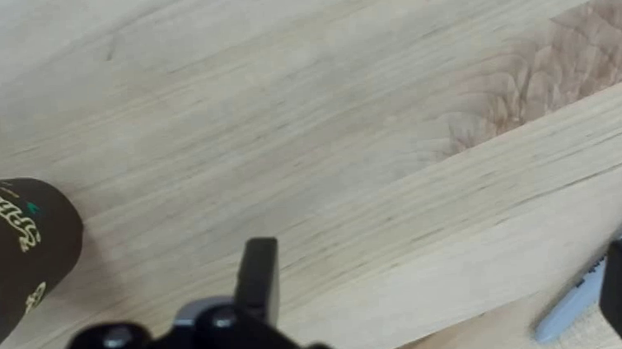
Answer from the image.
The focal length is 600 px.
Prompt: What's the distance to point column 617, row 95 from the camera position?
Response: 295 mm

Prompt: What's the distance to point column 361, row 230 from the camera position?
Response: 317 mm

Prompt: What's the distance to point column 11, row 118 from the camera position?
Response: 324 mm

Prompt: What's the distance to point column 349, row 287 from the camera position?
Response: 322 mm

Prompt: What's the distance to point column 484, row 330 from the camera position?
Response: 320 mm

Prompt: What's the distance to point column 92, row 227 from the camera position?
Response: 329 mm

